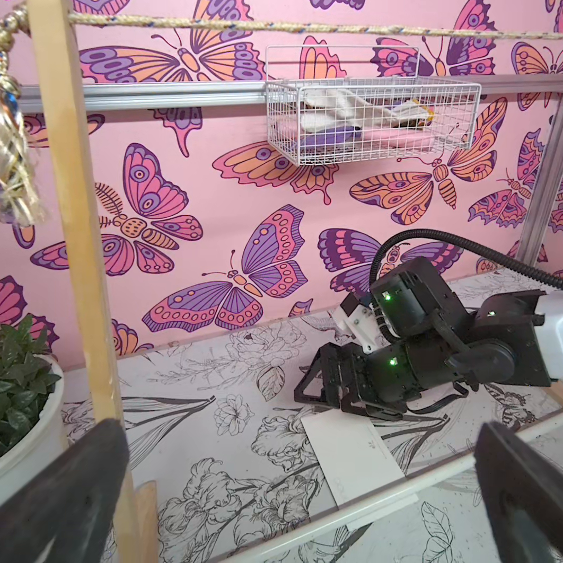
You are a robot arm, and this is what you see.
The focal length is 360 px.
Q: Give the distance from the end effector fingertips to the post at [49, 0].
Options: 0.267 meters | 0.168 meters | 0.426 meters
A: 0.168 meters
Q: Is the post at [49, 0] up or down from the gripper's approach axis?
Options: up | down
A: up
